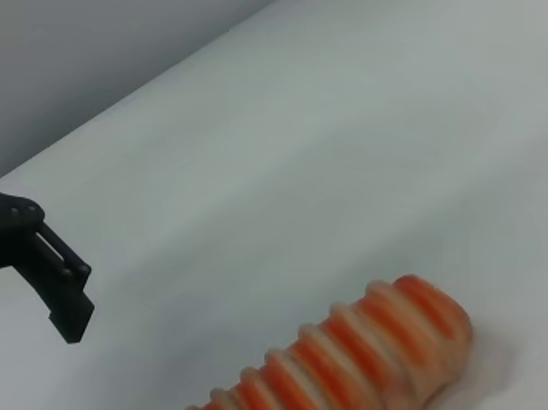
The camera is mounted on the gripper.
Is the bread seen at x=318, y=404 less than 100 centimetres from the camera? yes
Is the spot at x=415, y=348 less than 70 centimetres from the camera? yes
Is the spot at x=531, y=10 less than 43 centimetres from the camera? no
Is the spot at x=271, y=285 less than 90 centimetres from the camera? yes
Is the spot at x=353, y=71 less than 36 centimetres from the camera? no
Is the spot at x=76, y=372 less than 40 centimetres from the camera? no
